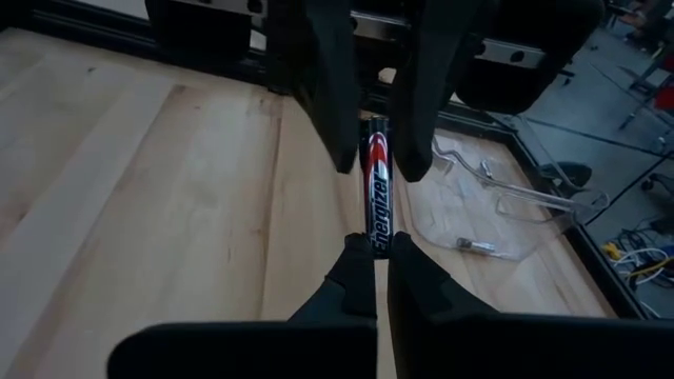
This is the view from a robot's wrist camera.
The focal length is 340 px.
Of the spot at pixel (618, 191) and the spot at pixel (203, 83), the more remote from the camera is the spot at pixel (618, 191).
